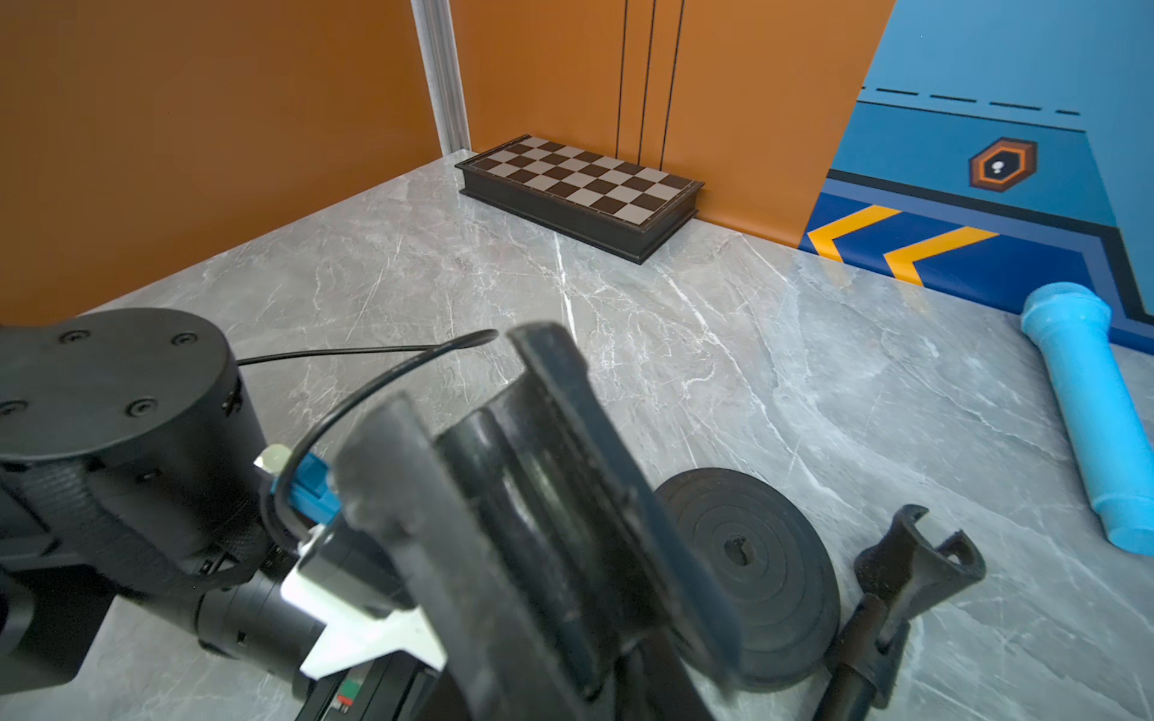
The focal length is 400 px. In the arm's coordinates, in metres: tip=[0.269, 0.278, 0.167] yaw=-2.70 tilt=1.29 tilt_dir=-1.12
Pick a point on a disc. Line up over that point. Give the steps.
Disc: pixel (743, 527)
Spot straight below the gripper: (575, 707)
Gap right in the picture ≈ 0.099 m
Gap up in the picture ≈ 0.075 m
Picture right, in the arm's axes = (cos(yaw), sin(yaw)) = (cos(-2.70), sin(-2.70)) = (-0.904, -0.427)
Picture up, in the arm's axes = (-sin(yaw), cos(yaw)) = (0.427, -0.904)
Move = gap right × picture right + gap up × picture up = 0.099 × (-0.904, -0.427) + 0.075 × (0.427, -0.904) = (-0.057, -0.110) m
New position = tip + move = (0.269, 0.278) + (-0.057, -0.110) = (0.212, 0.168) m
Length of the move = √((-0.057)² + (-0.110)²) = 0.124 m
Lined up already (within 0.02 m)? 0.124 ≥ 0.02, so no
